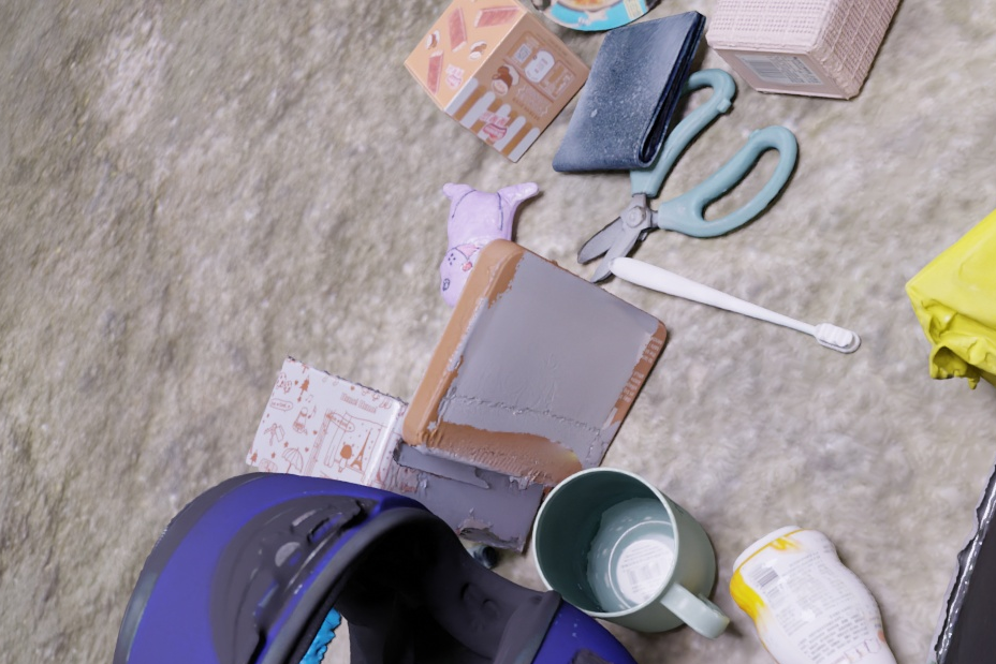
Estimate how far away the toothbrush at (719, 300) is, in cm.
63.1
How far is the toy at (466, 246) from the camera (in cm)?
76.8
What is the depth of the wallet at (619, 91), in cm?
71.6
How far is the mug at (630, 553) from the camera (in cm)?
57.0
